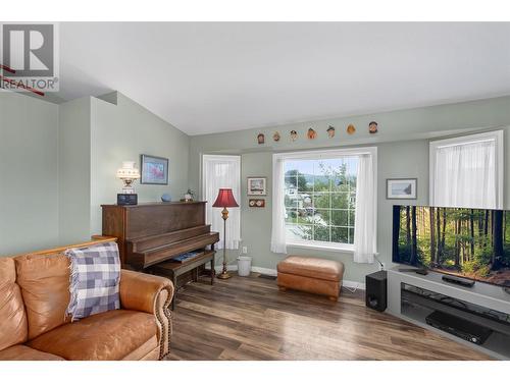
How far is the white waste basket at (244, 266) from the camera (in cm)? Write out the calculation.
Endpoints: (244, 255), (244, 276)
Actual size ≈ 34.6 cm
Apparent size = 276 - 255 = 21 px
Focal length ≈ 240 px
Depth = focal length * actual size / apparent size = 240 * 34.6 / 21 = 395.4 cm
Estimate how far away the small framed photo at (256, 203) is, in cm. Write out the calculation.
Endpoints: (248, 203), (265, 203)
Actual size ≈ 29.2 cm
Apparent size = 265 - 248 = 17 px
Depth = focal length * actual size / apparent size = 240 * 29.2 / 17 = 412.2 cm
